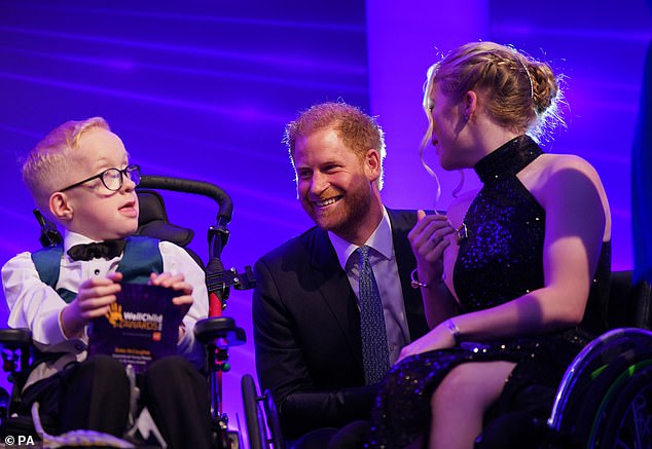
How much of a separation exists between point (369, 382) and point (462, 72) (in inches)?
43.7

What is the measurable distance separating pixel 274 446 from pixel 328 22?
16.9 feet

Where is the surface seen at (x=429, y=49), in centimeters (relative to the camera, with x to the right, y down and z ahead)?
(51, -86, 912)

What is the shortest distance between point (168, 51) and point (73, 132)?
14.3 ft

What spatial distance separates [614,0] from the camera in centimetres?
923

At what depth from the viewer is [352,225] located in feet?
20.0

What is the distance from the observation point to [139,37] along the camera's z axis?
390 inches

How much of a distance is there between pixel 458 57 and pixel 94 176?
1.14m

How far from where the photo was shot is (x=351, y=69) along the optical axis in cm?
1019

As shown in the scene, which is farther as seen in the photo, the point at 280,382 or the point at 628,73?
the point at 628,73

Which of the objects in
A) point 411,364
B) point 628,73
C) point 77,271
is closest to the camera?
point 411,364

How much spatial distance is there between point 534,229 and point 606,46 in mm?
4521

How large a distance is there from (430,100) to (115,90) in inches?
180

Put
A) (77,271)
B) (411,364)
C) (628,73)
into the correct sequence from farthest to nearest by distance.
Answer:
(628,73) > (77,271) > (411,364)

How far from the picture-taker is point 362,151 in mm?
6312

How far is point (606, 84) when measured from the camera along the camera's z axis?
30.1 feet

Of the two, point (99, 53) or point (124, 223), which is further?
point (99, 53)

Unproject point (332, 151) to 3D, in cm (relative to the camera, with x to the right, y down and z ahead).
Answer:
(2, -24, 613)

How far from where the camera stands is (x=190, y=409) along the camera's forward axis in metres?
4.39

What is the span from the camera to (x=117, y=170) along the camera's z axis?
5.52m

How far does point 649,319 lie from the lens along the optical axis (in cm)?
484

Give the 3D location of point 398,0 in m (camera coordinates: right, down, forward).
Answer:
(0.36, -1.12, 9.19)
